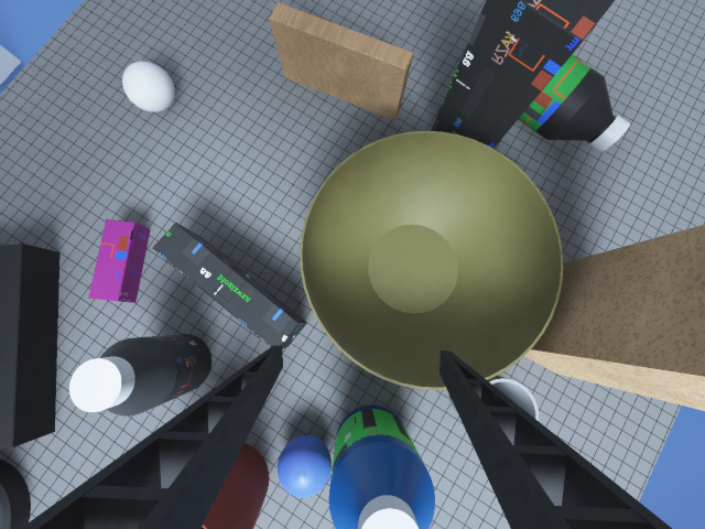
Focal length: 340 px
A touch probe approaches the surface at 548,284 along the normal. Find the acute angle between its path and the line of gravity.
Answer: 79°.
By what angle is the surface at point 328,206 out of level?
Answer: 66°.
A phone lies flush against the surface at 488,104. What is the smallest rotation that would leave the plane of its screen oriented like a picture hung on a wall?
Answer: 0°.
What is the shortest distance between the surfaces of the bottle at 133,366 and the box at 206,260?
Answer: 0.04 m.
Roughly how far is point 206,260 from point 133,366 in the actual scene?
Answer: 0.09 m.
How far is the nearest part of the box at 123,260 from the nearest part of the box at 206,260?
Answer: 0.04 m.
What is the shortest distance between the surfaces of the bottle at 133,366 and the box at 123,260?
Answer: 0.05 m.
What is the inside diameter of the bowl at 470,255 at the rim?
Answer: 0.19 m.
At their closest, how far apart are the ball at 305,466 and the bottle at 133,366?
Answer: 0.09 m.
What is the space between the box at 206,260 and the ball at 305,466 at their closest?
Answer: 0.07 m.
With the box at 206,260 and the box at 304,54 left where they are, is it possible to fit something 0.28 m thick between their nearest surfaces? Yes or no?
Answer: No.
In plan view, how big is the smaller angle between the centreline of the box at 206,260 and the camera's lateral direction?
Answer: 38°.
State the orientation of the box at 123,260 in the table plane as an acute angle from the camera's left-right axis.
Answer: 84°.
